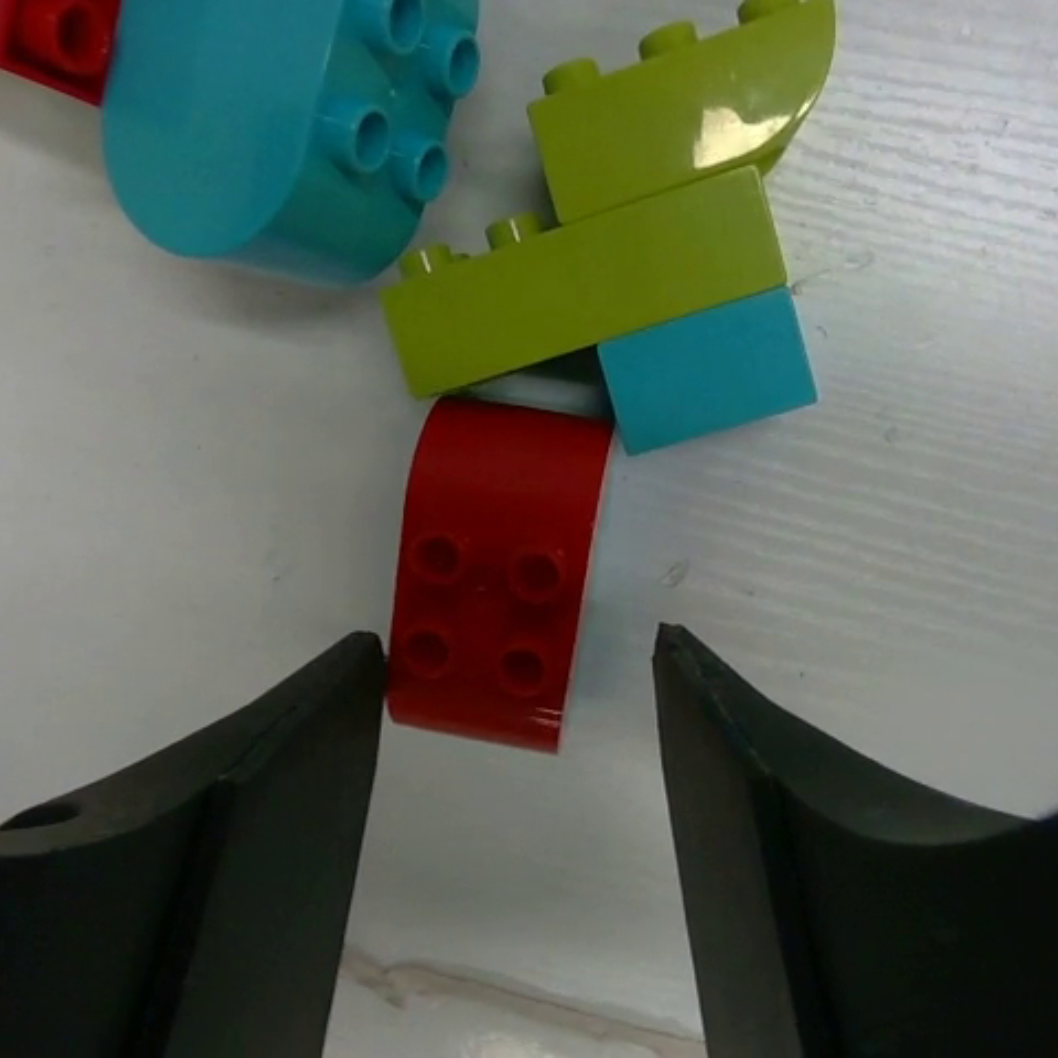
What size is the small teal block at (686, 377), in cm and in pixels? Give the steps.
Physical size ≈ 3.1 cm
Edge pixels: (612, 399), (802, 343)
Apparent size = √((802 − 612)² + (399 − 343)²) = 198 px
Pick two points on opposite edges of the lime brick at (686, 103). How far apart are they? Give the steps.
Physical size ≈ 4.4 cm
Edge pixels: (539, 143), (830, 65)
Apparent size = √((830 − 539)² + (143 − 65)²) = 301 px
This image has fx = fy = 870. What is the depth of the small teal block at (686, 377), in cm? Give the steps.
Distance = focal length × physical size ÷ apparent size = 870 × 3.1 ÷ 198 = 13.6 cm
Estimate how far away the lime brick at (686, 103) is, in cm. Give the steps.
Distance = focal length × physical size ÷ apparent size = 870 × 4.4 ÷ 301 = 12.7 cm
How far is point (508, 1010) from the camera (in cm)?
20.3
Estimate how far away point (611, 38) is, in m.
0.157
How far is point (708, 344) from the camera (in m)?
0.138
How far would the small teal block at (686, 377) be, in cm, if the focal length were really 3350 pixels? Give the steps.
Distance = focal length × physical size ÷ apparent size = 3350 × 3.1 ÷ 198 = 52.4 cm
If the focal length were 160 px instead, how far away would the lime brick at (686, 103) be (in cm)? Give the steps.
Distance = focal length × physical size ÷ apparent size = 160 × 4.4 ÷ 301 = 2.3 cm
